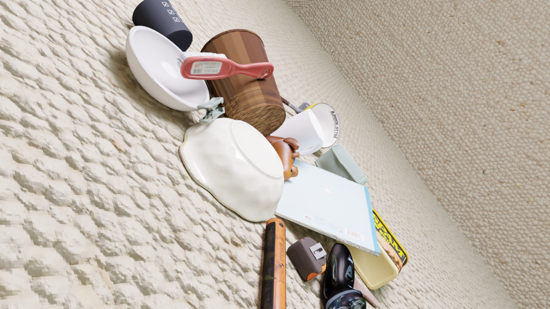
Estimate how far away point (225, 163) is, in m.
0.570
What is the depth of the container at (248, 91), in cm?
72.7
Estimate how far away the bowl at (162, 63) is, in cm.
58.6
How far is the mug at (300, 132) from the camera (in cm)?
82.7
